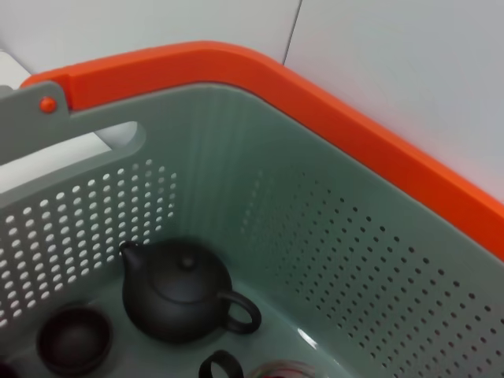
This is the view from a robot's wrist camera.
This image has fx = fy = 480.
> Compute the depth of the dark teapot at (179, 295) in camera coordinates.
From the viewpoint of this photo, the dark teapot at (179, 295) is 0.337 m away.
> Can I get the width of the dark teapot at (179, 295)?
Measured across, the dark teapot at (179, 295) comes to 0.079 m.
